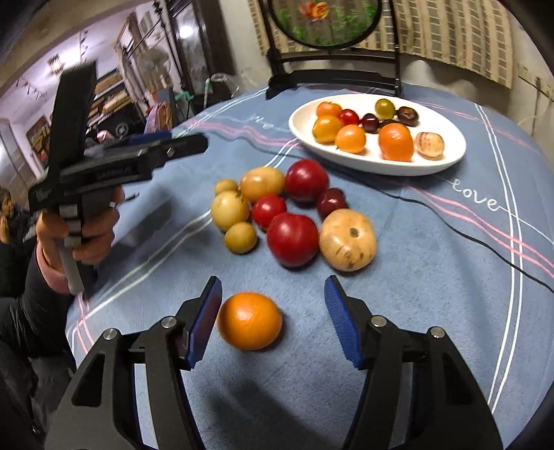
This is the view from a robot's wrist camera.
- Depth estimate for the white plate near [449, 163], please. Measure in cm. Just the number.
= 15.8
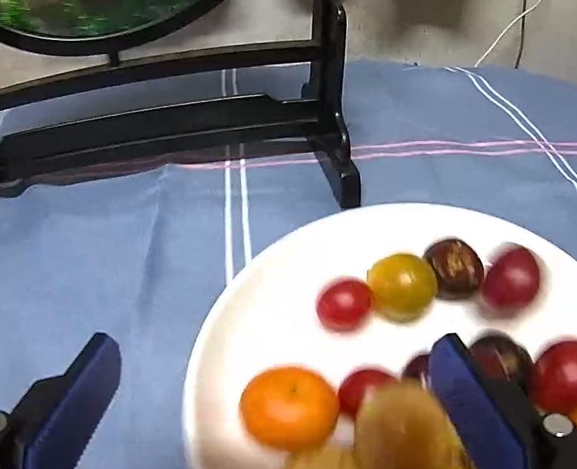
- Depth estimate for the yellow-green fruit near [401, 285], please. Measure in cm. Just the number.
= 22.4
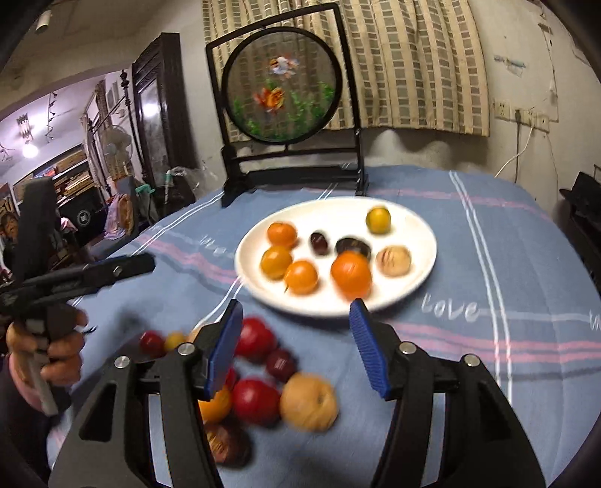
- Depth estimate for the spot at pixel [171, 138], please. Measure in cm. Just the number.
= 130.5
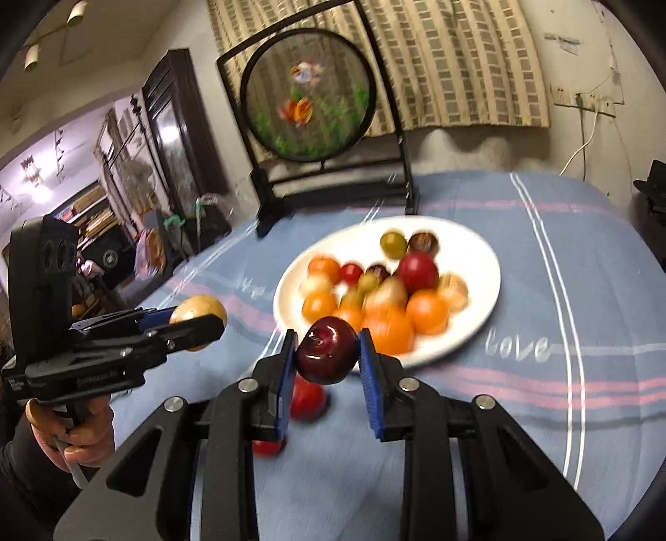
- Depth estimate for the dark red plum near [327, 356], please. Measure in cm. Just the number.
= 10.4
